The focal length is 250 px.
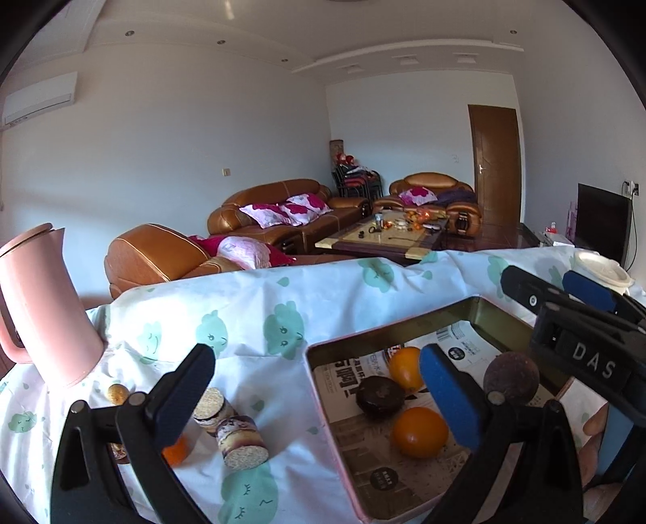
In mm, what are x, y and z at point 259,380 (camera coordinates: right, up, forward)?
(-53, -98, 211)

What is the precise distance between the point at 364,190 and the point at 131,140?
334.6 centimetres

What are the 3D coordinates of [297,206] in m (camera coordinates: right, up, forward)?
(-0.208, 0.787, 2.733)

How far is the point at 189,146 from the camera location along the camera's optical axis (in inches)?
82.51

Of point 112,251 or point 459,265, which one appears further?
point 112,251

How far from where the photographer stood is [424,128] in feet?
10.907

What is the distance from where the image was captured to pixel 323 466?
13.3 centimetres

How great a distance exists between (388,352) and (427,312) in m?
0.054

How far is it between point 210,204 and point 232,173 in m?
0.481

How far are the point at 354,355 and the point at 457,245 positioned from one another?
121.60 inches

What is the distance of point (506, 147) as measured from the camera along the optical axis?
8.915 ft

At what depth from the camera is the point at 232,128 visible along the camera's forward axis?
249.3 centimetres

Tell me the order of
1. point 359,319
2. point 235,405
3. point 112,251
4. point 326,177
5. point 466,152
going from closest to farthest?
point 235,405
point 359,319
point 112,251
point 466,152
point 326,177

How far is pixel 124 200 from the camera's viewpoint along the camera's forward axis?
5.420ft

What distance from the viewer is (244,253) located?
1264 millimetres

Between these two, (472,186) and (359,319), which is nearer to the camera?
(359,319)

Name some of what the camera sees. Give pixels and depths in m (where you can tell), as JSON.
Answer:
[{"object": "orange", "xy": [176, 450]}, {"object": "paper-lined tray", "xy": [477, 308], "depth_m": 0.231}, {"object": "table", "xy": [283, 290], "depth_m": 0.278}]

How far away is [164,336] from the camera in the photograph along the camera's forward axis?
0.266 meters
